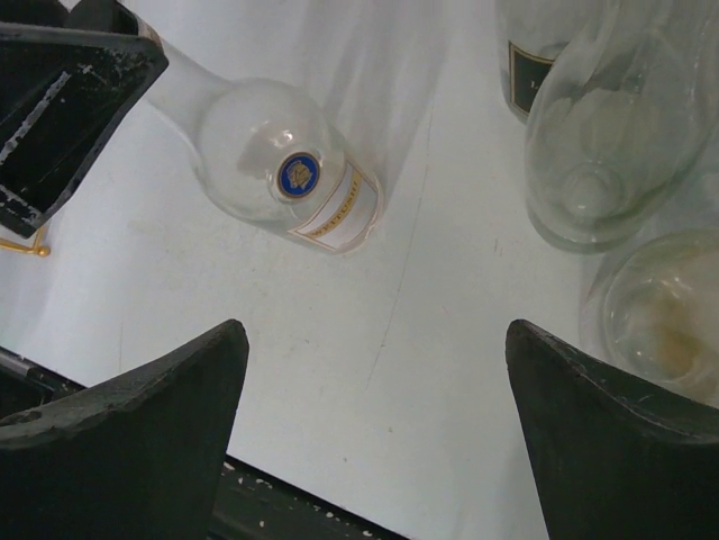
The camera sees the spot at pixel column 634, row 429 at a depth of 2.8 inches.
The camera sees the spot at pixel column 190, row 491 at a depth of 4.2 inches.
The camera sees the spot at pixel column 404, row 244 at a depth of 15.6 inches.
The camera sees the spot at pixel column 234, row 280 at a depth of 17.5 inches.
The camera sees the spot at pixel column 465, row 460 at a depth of 14.0 inches.
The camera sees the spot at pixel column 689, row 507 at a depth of 2.3 inches.
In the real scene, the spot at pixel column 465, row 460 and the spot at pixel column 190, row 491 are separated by 11.4 inches, point to point.
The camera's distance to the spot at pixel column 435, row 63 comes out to 16.1 inches.
